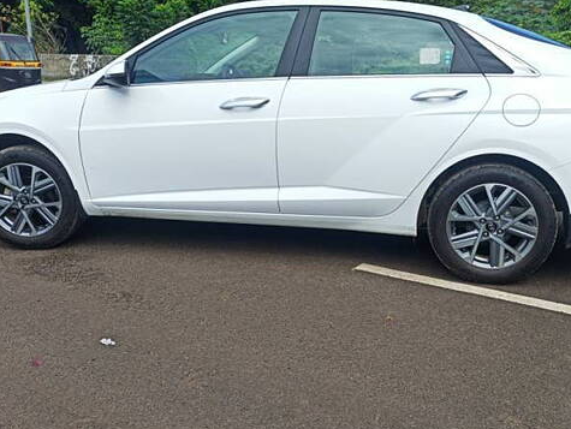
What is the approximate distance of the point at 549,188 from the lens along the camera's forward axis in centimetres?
340

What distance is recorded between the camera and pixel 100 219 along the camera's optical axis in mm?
5024

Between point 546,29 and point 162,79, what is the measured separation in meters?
9.13

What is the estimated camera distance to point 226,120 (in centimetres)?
372

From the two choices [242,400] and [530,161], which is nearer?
[242,400]

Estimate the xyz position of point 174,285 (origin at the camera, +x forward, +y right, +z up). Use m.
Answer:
(3.65, -0.65, -0.42)

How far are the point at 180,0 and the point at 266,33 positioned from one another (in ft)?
41.8

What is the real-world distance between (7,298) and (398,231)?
228 cm

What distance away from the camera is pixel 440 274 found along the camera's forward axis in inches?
148

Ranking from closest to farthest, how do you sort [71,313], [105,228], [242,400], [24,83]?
[242,400]
[71,313]
[105,228]
[24,83]

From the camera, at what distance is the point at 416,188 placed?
357 cm

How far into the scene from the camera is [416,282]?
3.64 m

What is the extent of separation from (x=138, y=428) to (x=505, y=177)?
2.33 m

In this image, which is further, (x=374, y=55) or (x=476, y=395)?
(x=374, y=55)

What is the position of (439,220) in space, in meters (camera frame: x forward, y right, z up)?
(3.55, 0.92, -0.04)

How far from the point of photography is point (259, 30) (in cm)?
385

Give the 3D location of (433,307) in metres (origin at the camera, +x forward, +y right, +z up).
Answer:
(3.32, 0.82, -0.51)

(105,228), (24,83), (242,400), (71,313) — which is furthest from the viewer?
(24,83)

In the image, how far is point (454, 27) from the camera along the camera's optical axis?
11.8 ft

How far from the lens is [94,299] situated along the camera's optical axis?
11.3 feet

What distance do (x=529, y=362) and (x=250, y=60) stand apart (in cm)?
238

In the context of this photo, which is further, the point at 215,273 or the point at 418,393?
the point at 215,273

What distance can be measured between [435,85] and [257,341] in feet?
5.83
